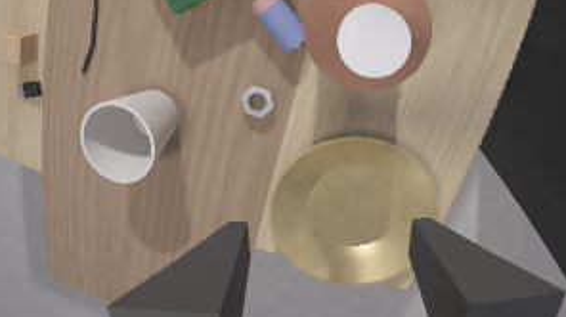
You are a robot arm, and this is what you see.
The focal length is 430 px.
Input: how far left or right do the fingers have to go to be in line with the bottle @ (368, 27)
Report lengths in m. Digits only. Positive means left.
Output: -0.016
Input: What is the lateral distance, with direction, from the gripper tips to the plate @ (350, 209)? Report lengths in m. Digits only. Count left as positive.
Output: -0.038
Input: How far is the nut @ (251, 105) beyond where the jaws currently end, along the gripper axis? Report lengths in m. Digits only.
Output: 0.234
Input: Robot, is the battery @ (278, 20) under 0.5 meters from your finger tips?
Output: yep
